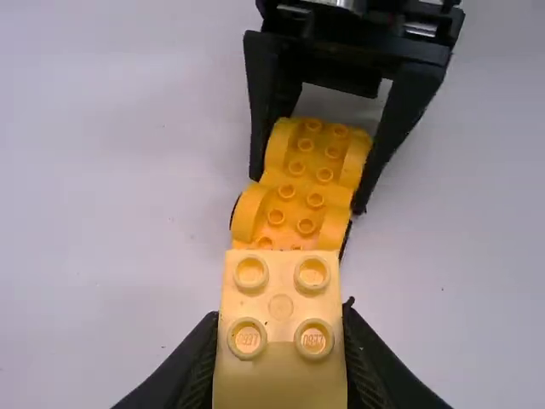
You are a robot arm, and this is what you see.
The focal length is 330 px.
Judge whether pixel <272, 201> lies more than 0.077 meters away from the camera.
Yes
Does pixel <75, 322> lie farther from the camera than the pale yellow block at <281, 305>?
Yes
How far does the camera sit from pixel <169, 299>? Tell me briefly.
It's 0.179 meters away.
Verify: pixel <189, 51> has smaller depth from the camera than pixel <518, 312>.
No
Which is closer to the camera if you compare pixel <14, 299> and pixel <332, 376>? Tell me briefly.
pixel <332, 376>
